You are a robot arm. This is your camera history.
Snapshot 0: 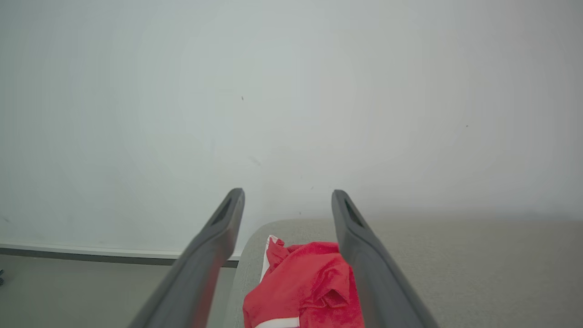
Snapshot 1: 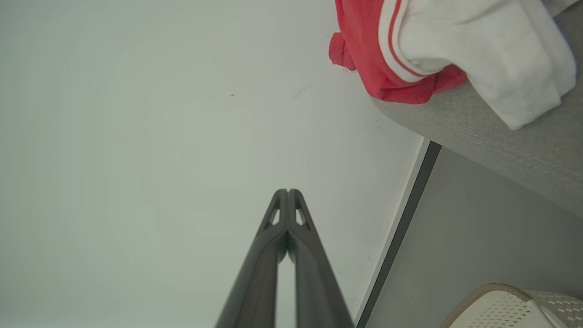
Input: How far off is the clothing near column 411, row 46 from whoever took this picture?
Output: approx. 5.4 inches
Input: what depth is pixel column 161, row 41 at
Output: approx. 18.9 inches
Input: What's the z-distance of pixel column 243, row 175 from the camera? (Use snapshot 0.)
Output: approx. 20.2 inches
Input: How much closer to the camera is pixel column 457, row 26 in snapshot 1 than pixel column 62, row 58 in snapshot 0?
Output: 12.6 inches
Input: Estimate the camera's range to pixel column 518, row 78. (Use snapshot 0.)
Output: approx. 15.5 inches
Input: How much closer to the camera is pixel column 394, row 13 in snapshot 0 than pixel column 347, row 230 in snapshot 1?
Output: 14.3 inches
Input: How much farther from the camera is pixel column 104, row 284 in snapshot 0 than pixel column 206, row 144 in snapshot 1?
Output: 6.8 inches
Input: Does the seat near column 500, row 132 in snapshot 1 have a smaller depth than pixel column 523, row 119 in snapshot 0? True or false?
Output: true
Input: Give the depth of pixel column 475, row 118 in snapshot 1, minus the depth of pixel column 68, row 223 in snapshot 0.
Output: -18.2 inches
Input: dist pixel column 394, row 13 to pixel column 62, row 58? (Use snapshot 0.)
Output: approx. 26.1 inches
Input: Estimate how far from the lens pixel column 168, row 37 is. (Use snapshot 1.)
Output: approx. 18.8 inches
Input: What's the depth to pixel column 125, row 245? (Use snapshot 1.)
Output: approx. 28.1 inches
